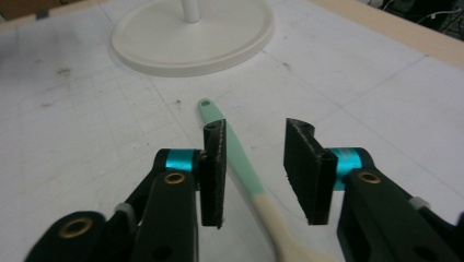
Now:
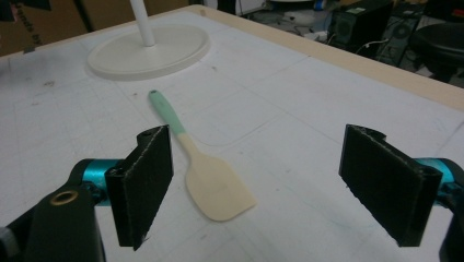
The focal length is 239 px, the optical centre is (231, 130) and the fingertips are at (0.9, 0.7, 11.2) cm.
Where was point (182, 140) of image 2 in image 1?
[261, 206]
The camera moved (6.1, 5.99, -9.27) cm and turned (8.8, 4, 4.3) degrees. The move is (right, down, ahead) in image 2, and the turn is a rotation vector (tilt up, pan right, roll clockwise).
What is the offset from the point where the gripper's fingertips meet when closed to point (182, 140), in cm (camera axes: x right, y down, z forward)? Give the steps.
Same point in image 1: (261, 206)
Lens distortion: small
Without the rotation = (261, 206) rotated by (-8.8, -4, -4.3) degrees = (253, 246)
Parallax in y = 246 - 140 = 106 px
Pixels from centre = 246 - 130 = 116 px
Depth = (focal length * move down - pixels from centre * move ahead) / parallax = (239 * 5.99 - 116 * (-9.27)) / 106 = (1431.61 - (-1075.32)) / 106 = 2506.93 / 106 = 23.7 cm
Right of the camera = (x - centre x) * depth / focal length = (182 - 231) * 23.7 / 239 = -4.9 cm
Down from the camera = (y - centre y) * depth / focal length = (140 - 130) * 23.7 / 239 = 1.0 cm
Offset = (right, down, depth) - fingertips = (-4.9, 1.0, 23.7) - (0.9, 0.7, 11.2) = (-5.8, 0.3, 12.5) cm
Between the fingers? no
